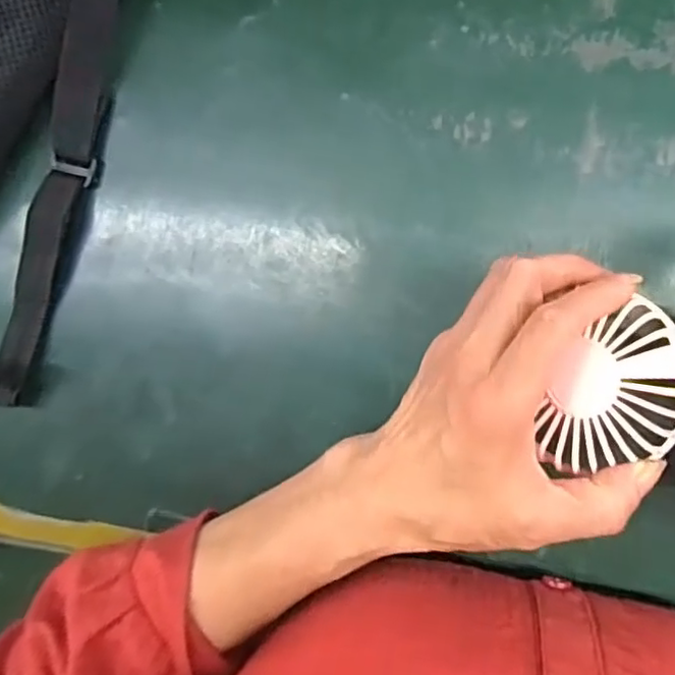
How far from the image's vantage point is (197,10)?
15.43 inches

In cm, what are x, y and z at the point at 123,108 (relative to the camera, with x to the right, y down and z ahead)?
(-13.7, -15.4, 41.1)

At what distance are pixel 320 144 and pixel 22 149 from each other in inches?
7.51

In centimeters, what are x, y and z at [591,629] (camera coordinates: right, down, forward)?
(11.6, 12.7, 28.5)

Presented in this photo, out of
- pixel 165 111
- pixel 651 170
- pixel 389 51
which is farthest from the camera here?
pixel 165 111

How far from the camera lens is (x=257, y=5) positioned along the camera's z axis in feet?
1.244

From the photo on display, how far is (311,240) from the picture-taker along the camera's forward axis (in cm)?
38.2

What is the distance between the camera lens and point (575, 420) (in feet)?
0.863

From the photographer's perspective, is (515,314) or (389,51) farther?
(389,51)

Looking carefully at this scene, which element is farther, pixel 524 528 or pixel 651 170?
pixel 651 170

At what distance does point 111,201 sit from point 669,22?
1.210ft

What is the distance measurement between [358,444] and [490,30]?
0.251 m

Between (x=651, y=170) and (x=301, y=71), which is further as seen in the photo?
(x=301, y=71)

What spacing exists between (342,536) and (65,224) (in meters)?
0.271

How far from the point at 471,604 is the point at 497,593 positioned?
0.017 meters

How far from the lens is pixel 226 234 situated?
39.7 centimetres

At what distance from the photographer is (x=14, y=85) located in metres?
0.400

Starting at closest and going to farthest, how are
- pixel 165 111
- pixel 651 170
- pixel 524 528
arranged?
pixel 524 528
pixel 651 170
pixel 165 111

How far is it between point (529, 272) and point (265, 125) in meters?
0.212

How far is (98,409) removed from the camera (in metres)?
0.427

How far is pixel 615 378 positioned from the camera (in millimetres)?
254

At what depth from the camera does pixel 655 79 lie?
307 mm

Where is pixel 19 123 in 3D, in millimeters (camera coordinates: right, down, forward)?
(-197, -140, 412)
